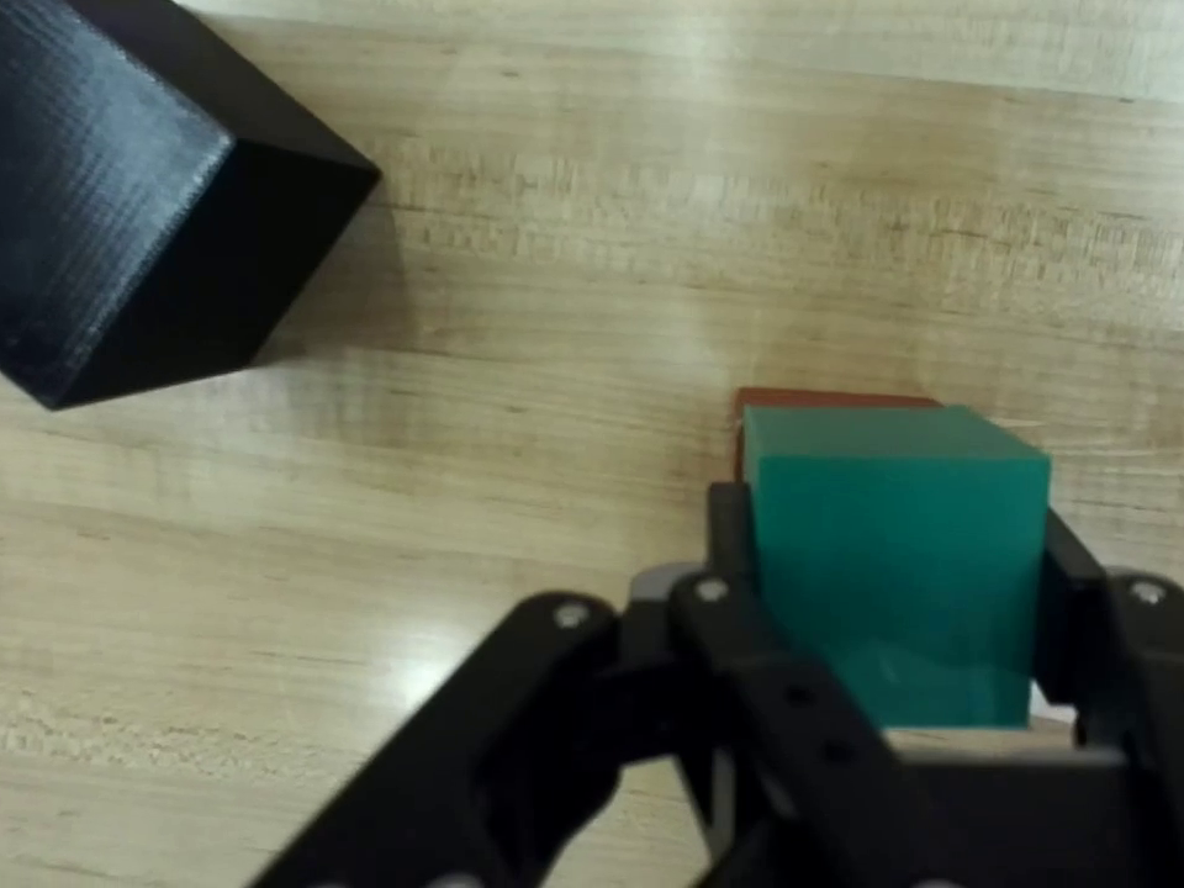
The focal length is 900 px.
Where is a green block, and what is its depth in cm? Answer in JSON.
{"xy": [898, 580], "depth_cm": 14.2}
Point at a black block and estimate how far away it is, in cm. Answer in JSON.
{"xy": [107, 197], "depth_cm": 16.6}
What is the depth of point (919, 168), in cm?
22.2
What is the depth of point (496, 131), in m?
0.227
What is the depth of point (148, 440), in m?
0.249
